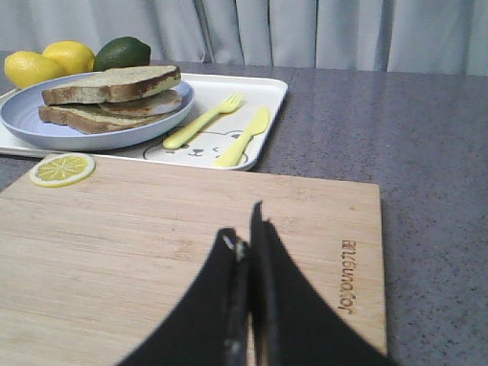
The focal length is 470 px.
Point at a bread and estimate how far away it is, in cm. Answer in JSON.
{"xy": [127, 83], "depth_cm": 50.3}
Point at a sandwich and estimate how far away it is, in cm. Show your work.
Pixel: (114, 100)
Endpoints: (38, 111), (174, 90)
Size in pixels = sqrt((174 - 38)^2 + (111 - 90)^2) = 138 px
Actual size ≈ 16.1 cm
Depth = focal length * actual size / size in pixels = 470 * 16.1 / 138 = 54.8 cm
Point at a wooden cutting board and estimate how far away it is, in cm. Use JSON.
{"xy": [57, 282], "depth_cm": 32.1}
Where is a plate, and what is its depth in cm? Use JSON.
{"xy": [18, 114], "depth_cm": 55.8}
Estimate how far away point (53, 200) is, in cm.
40.9
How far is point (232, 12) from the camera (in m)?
0.761
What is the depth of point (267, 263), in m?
0.092
